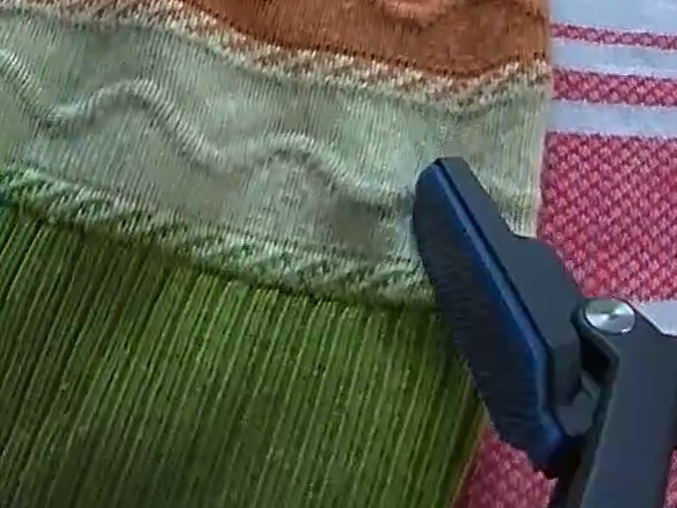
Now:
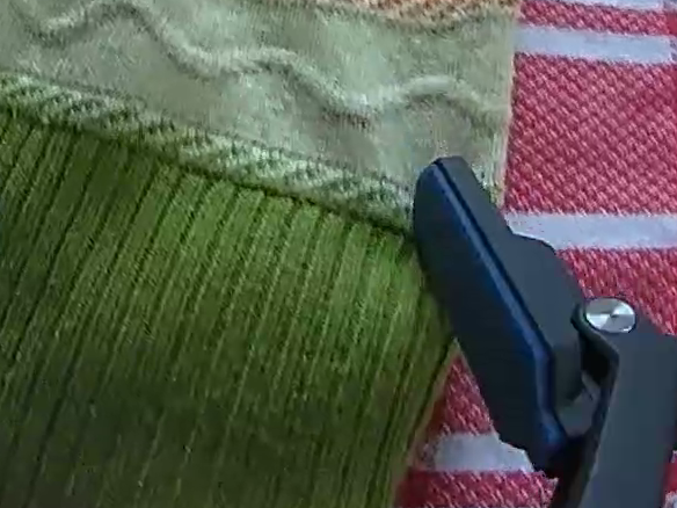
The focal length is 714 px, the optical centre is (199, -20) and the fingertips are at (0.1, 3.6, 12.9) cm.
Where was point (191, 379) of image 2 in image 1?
[208, 482]
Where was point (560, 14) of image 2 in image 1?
[593, 87]
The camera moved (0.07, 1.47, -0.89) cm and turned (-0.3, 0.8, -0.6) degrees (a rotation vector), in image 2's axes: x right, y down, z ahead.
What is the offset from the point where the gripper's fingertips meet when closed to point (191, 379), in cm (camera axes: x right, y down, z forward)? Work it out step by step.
Match in image 1: (208, 482)
Lens distortion: too large to triangulate
Depth by eye ≈ 9.9 cm
Right of the camera ≈ -0.1 cm
Down from the camera ≈ 6.2 cm
From the fingertips = (right, down, depth) - fingertips = (-0.1, 6.2, 9.9) - (0.1, 3.6, 12.9) = (-0.2, 2.6, -3.0) cm
Would the fingertips close on that exact spot? maybe
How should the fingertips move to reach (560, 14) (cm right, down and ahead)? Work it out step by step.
Match in image 1: (593, 87)
Lens distortion: too large to triangulate
Depth by eye ≈ 13.8 cm
Right of the camera ≈ 7.7 cm
Down from the camera ≈ 0.7 cm
From the fingertips = (right, down, depth) - fingertips = (7.7, 0.7, 13.8) - (0.1, 3.6, 12.9) = (7.6, -2.9, 0.9) cm
Would the fingertips close on that exact spot? no
